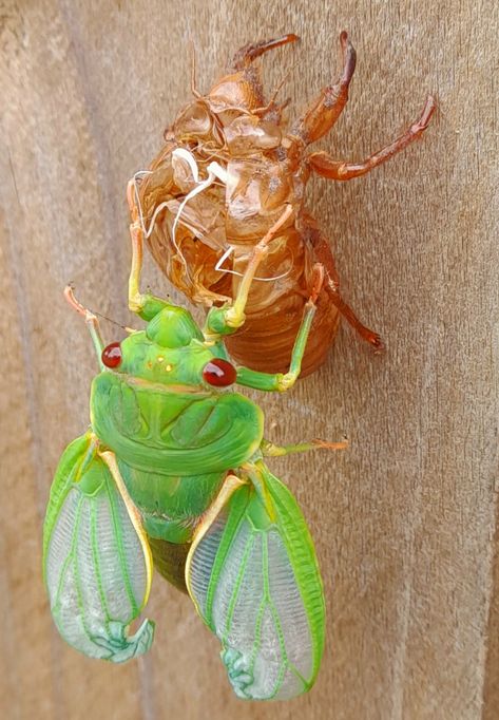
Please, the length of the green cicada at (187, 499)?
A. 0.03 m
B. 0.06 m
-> B. 0.06 m
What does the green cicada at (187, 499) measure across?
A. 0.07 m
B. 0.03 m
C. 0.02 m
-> B. 0.03 m
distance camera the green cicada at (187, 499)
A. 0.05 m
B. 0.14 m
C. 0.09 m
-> B. 0.14 m
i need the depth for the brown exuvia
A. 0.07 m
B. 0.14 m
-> B. 0.14 m
